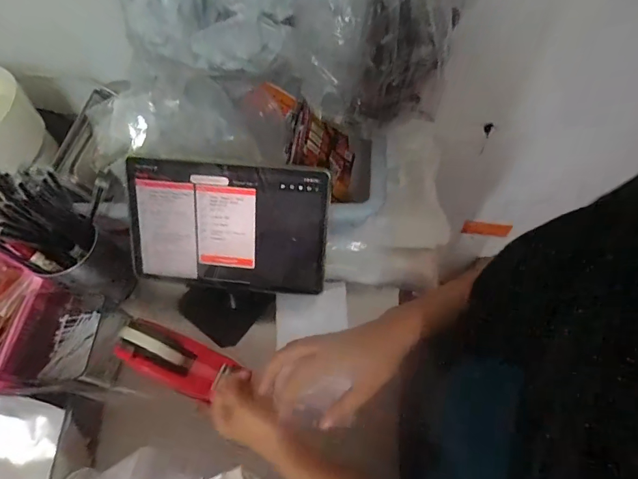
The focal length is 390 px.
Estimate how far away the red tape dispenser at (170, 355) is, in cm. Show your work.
Edge pixels: (119, 331), (218, 380)
Physical span ≈ 13.4 cm
Span in pixels = √((218 - 119)² + (380 - 331)²) = 110 px
Depth = focal length · physical span / span in pixels = 390 · 13.4 / 110 = 47.5 cm
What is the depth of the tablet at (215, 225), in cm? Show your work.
Edge pixels: (130, 221), (327, 233)
Physical span ≈ 25.0 cm
Span in pixels = √((327 - 130)² + (233 - 221)²) = 197 px
Depth = focal length · physical span / span in pixels = 390 · 25.0 / 197 = 49.5 cm
